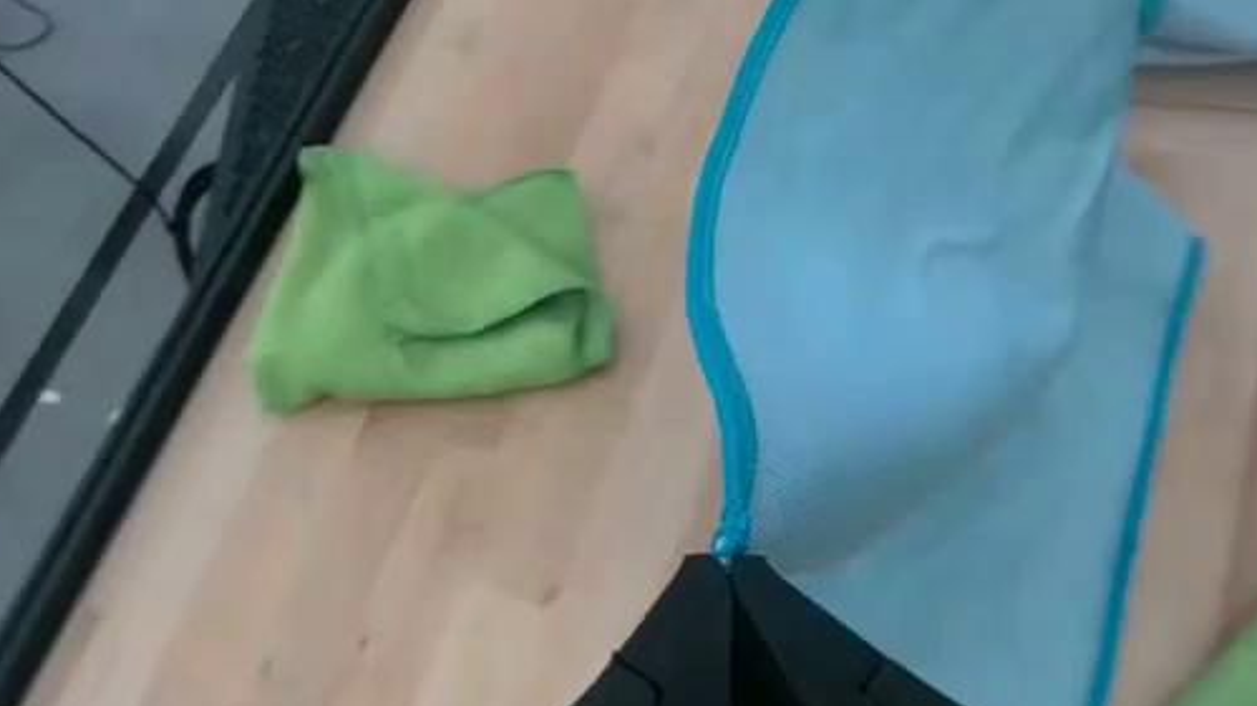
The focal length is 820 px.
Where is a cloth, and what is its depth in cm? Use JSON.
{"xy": [434, 301], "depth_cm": 43.6}
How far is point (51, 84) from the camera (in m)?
1.841
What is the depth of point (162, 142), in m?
1.729
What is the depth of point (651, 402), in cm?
42.7
